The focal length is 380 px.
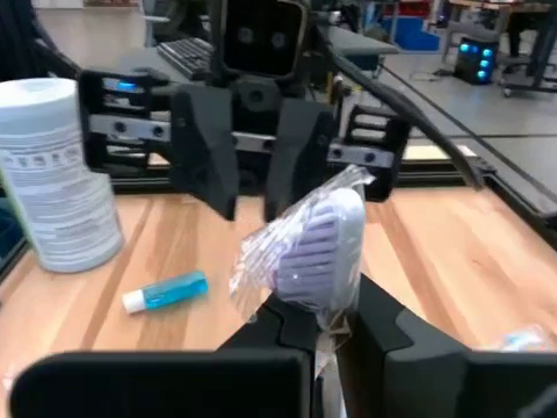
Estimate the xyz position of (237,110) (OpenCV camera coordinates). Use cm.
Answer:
(-2.3, -5.5, 21.2)

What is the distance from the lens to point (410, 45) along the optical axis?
5.405m

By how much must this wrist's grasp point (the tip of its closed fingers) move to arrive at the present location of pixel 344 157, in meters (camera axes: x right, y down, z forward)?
(0.026, -0.050, 0.115)

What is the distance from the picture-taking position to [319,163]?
198mm

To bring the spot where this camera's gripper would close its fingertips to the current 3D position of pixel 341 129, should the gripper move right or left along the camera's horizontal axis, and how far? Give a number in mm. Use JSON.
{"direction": "right", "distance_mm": 25}

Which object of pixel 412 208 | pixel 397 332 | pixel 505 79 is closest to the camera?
pixel 397 332

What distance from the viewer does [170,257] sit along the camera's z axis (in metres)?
0.498

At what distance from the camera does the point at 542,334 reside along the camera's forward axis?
0.357m

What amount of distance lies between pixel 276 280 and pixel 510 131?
12.298 feet

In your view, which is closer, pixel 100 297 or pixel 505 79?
pixel 100 297

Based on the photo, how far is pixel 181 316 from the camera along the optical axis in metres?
0.415

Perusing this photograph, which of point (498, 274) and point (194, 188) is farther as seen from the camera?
point (498, 274)

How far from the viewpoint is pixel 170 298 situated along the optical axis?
1.385 ft

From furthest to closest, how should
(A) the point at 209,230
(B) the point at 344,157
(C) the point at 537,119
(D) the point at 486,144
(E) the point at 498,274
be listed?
(C) the point at 537,119, (D) the point at 486,144, (A) the point at 209,230, (E) the point at 498,274, (B) the point at 344,157

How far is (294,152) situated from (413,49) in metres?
6.081

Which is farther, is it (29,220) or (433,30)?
(433,30)

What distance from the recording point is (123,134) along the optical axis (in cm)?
20.8

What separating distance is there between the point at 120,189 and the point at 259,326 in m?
0.629

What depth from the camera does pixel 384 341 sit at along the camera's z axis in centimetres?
6.0

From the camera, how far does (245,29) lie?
0.670 feet

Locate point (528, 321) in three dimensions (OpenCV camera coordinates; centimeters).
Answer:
(27.8, 12.4, 40.8)

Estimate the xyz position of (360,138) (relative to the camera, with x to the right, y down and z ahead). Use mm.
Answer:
(49, -42, 225)

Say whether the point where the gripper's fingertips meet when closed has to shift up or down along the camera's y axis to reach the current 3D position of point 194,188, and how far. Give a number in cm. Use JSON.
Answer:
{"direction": "up", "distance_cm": 3.0}

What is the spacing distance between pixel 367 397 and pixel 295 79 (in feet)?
0.620

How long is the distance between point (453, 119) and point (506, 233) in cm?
328.1

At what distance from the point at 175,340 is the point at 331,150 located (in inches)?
10.82

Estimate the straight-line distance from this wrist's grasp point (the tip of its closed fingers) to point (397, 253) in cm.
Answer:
42.7
